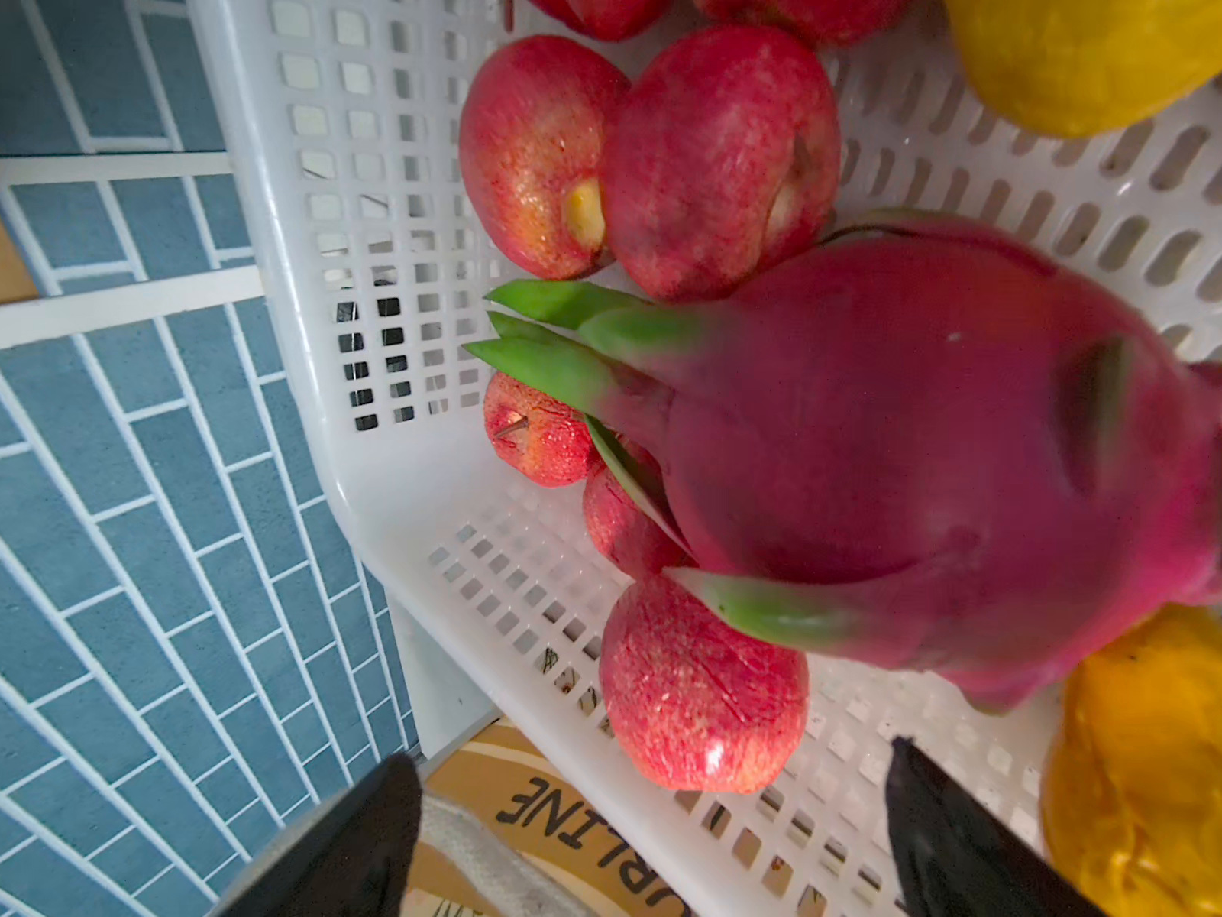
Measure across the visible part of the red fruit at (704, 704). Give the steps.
Actual span ~ 5.4 cm
Edge pixels: (602, 648), (792, 752)
Span in the image = sqrt((792 - 602)**2 + (752 - 648)**2) = 217 px
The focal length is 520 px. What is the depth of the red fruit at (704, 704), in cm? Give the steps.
Distance = focal length * actual span / span in the image = 520 * 5.4 / 217 = 12.9 cm
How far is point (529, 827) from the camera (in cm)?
25.0
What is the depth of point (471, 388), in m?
0.22
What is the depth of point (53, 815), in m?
0.43
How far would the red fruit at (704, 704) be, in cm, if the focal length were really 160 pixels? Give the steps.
Distance = focal length * actual span / span in the image = 160 * 5.4 / 217 = 4.0 cm
